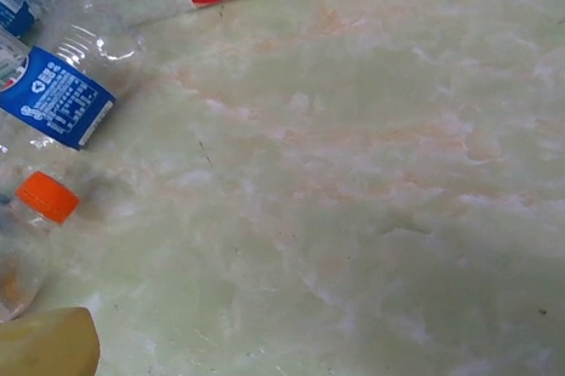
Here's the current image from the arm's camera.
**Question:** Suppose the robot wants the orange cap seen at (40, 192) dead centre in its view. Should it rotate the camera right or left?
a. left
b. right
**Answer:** a

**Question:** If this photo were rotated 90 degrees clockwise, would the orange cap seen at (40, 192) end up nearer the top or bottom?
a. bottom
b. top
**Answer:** b

